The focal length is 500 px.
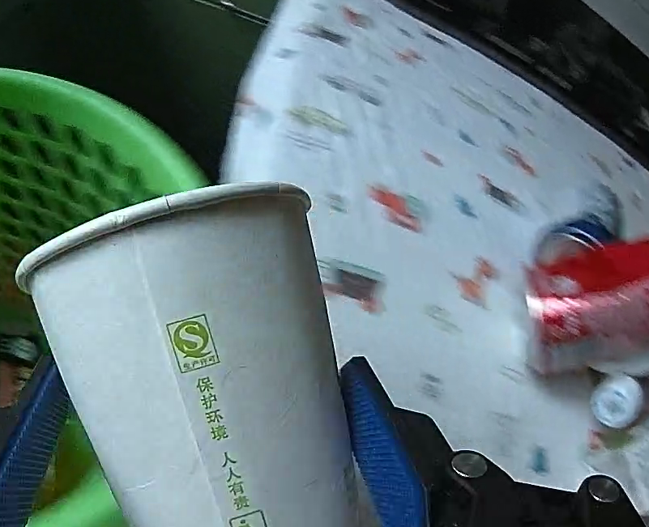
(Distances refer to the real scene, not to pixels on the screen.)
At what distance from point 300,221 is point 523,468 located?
22.9cm

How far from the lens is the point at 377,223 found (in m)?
0.310

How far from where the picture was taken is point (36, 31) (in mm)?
500

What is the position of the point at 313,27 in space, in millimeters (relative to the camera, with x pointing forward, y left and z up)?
(443, 2, 225)

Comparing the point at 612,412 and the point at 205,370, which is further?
the point at 612,412

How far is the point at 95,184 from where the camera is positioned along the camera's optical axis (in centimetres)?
27.5

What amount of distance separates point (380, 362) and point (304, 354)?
0.159 meters

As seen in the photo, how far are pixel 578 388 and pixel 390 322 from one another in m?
0.163

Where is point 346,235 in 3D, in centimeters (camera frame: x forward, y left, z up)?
(29.1, -1.3, 1.6)

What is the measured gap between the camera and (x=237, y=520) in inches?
3.33

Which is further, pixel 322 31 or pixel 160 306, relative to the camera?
pixel 322 31

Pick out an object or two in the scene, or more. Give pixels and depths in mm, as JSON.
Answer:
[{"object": "white paper cup", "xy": [200, 384], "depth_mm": 84}]

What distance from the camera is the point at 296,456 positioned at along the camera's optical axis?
0.091 metres

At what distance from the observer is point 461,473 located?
0.078 meters

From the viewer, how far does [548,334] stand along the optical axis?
259 mm

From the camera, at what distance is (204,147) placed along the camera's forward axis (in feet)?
2.746

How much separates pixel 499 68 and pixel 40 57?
620 millimetres

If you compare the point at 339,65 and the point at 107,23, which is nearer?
the point at 339,65
